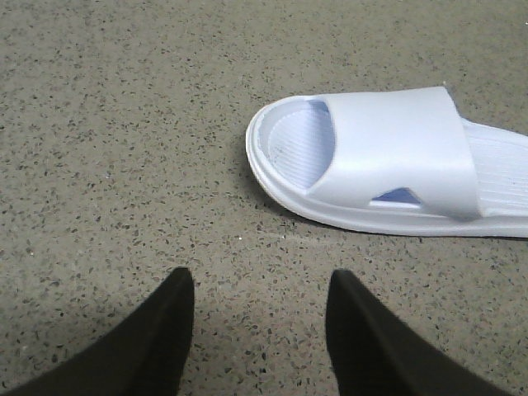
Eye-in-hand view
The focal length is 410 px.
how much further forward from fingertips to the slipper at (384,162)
11.8 cm
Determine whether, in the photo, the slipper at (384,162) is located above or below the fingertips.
Above
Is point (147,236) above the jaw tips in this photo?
Yes
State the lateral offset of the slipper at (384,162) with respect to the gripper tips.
Right: 6.9 cm
